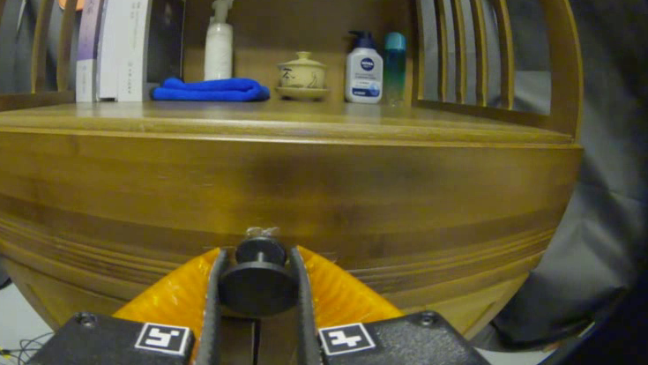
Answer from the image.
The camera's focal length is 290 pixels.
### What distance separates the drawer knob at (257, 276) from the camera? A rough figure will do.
approx. 111 millimeters

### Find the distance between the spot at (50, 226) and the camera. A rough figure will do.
approx. 126 millimeters

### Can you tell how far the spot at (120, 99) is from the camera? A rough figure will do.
approx. 271 millimeters

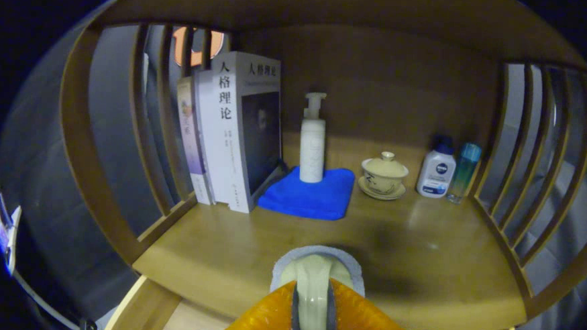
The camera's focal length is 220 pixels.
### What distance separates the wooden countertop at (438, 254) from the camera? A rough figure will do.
approx. 222 millimeters

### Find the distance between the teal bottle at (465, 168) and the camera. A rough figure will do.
approx. 316 millimeters

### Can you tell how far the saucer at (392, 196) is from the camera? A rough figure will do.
approx. 346 millimeters

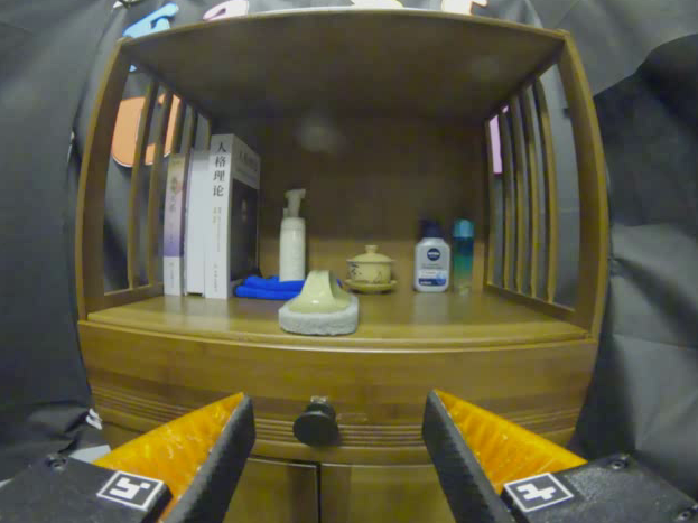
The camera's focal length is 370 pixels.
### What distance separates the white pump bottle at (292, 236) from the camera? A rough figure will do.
approx. 618 millimeters

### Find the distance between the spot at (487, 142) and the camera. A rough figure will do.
approx. 603 millimeters

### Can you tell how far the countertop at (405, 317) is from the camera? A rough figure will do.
approx. 410 millimeters

